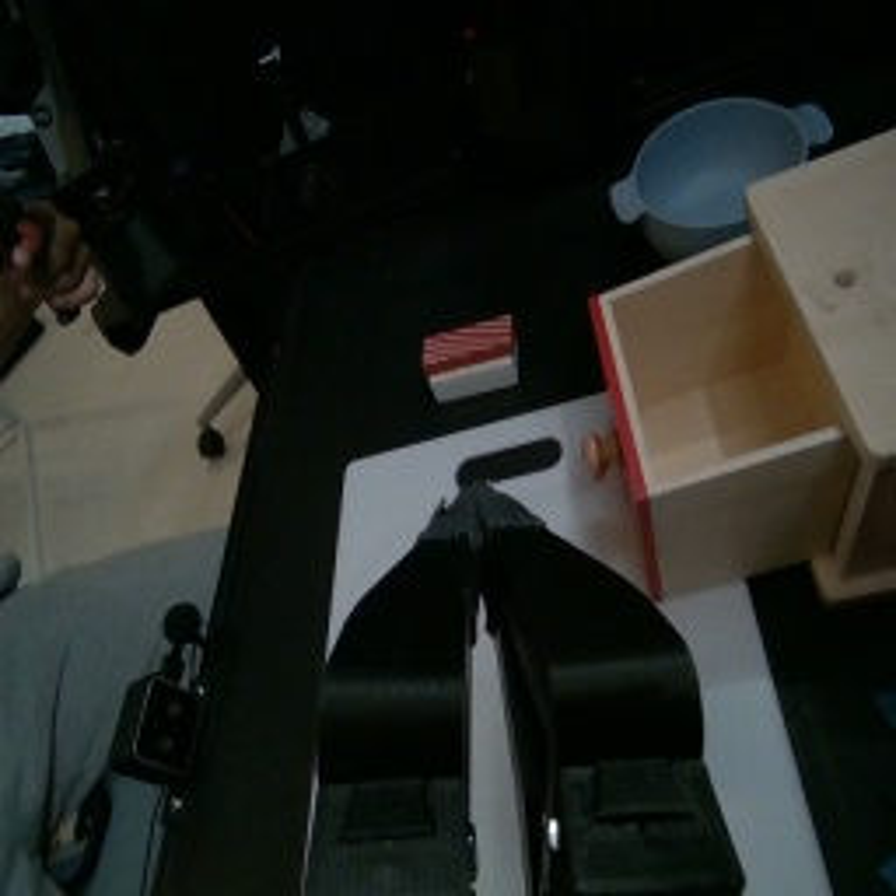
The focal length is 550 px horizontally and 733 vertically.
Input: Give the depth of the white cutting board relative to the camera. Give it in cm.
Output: Depth: 40.8cm.
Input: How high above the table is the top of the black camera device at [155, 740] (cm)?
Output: Its top is 3.1cm up.
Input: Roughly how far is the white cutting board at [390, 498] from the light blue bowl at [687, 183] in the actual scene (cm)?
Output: 29.6cm
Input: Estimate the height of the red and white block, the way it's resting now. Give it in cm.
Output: It's 2.6cm tall.
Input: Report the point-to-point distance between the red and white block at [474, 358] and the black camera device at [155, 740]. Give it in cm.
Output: My estimate is 29.1cm.
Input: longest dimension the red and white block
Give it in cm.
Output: around 7.1cm
